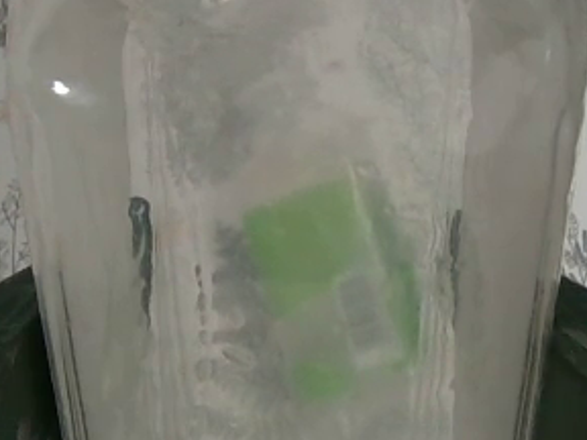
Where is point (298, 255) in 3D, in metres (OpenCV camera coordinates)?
(0.000, 0.003, 0.077)

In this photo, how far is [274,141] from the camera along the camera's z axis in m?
0.072

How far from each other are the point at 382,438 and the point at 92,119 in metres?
0.045

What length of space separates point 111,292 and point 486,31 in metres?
0.045

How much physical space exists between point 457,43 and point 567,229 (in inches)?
11.07

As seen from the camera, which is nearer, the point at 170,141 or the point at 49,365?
the point at 170,141

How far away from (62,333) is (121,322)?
0.016m

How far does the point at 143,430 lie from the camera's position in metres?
0.087

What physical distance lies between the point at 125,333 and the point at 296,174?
26mm

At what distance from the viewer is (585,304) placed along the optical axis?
0.098 m

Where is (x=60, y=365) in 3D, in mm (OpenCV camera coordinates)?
(-28, 17, 97)

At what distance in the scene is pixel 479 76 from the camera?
2.98 inches

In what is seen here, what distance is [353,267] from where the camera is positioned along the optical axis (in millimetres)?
78

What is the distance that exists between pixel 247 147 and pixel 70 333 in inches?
1.48

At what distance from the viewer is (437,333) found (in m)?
0.085

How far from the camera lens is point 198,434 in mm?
85

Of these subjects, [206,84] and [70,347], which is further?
[70,347]

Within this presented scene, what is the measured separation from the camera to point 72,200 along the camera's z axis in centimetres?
7.9

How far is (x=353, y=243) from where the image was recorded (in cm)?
7.6

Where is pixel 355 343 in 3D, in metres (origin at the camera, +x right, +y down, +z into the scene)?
(0.006, 0.012, 0.081)
